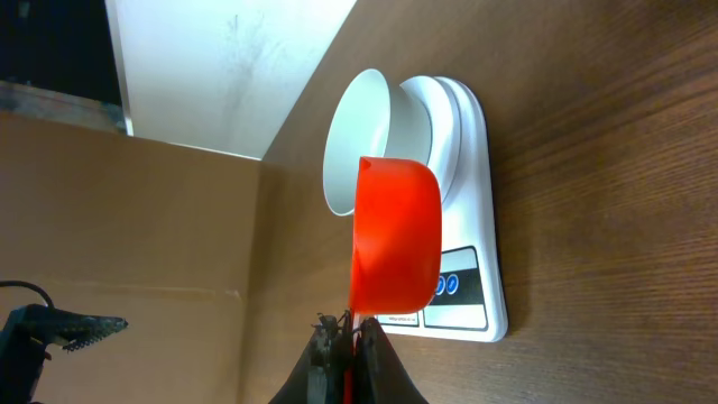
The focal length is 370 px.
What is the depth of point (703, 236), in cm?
15.6
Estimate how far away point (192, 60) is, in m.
0.743
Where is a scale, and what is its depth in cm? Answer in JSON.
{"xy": [462, 315], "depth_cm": 25.2}
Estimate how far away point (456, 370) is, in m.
0.271
